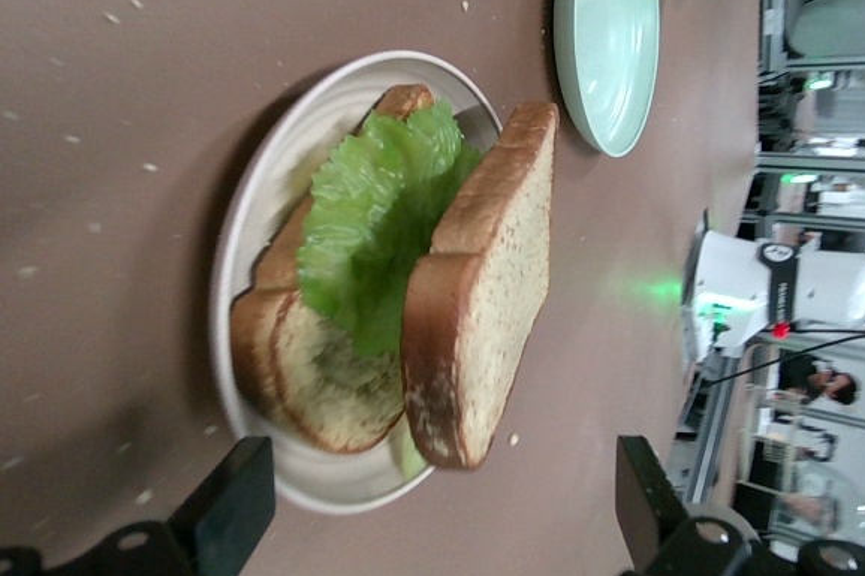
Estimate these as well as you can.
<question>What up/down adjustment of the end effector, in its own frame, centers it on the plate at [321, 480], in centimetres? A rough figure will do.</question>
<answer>5 centimetres down</answer>
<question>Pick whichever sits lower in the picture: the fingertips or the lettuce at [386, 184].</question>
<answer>The fingertips</answer>
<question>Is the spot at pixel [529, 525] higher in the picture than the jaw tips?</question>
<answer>No</answer>
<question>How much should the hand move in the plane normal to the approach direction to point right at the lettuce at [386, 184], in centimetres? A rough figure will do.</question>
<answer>3 centimetres left and 7 centimetres up</answer>
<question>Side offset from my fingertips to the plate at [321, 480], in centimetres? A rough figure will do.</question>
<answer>6 centimetres left</answer>
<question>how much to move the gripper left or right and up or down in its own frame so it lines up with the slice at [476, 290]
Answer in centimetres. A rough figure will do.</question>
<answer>1 centimetre right and 4 centimetres up</answer>
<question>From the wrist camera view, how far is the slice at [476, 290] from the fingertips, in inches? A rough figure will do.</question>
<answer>2 inches</answer>
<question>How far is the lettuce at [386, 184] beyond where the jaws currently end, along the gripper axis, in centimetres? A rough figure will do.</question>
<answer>8 centimetres</answer>
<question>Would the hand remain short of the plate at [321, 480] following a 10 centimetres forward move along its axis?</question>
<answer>No</answer>
